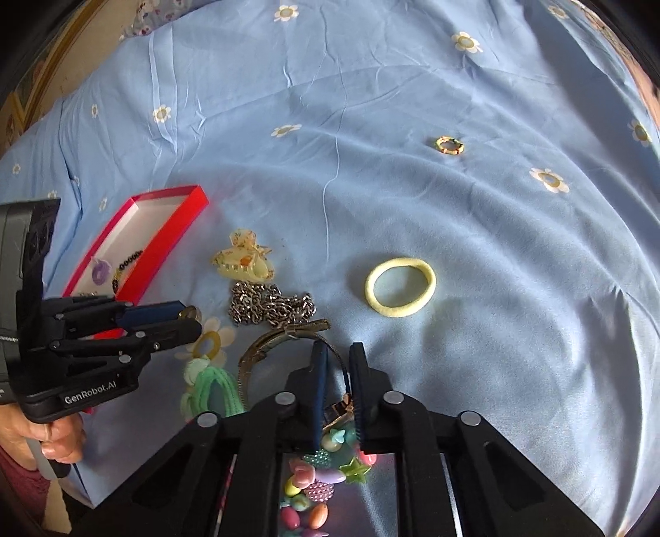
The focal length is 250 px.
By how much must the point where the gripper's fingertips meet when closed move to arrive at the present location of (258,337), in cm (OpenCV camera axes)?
(-4.9, -0.3, 2.1)

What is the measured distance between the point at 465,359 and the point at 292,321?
98 millimetres

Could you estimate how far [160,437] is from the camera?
11.0cm

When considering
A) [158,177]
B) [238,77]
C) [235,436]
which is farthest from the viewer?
[158,177]

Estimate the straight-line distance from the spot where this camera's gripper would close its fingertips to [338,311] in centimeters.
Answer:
2.6

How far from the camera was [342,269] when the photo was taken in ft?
0.52

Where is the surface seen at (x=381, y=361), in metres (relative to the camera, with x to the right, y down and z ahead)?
(0.023, 0.039, 0.120)

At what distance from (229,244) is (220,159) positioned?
19.4 centimetres

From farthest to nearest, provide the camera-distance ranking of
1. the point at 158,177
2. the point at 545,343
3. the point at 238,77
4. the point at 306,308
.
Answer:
the point at 158,177
the point at 238,77
the point at 306,308
the point at 545,343

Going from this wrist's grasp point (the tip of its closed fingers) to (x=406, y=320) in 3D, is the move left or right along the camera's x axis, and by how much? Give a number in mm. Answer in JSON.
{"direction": "right", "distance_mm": 37}

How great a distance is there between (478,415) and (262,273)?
0.15 m

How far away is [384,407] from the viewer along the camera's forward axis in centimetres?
7.4

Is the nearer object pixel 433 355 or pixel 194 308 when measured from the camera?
pixel 433 355

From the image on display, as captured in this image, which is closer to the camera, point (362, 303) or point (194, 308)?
point (362, 303)

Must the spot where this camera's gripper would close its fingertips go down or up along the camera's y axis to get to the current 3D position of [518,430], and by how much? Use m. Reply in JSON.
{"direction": "down", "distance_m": 0.028}

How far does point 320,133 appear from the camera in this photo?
0.887 feet

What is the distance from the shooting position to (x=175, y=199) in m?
0.28

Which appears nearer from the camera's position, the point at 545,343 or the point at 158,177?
the point at 545,343

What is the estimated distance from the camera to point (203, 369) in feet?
0.41

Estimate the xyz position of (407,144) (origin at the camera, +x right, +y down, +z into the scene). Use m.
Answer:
(0.076, -0.145, 0.230)

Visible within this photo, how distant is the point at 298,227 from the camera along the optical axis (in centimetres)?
18.9

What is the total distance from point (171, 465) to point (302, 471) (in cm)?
5.7

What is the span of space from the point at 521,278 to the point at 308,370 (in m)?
0.13

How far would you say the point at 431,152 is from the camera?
0.21 meters

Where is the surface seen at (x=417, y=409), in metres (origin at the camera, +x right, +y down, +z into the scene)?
(0.026, 0.040, 0.071)

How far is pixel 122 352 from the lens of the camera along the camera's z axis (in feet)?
0.33

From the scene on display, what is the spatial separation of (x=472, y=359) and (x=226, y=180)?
29.0 cm
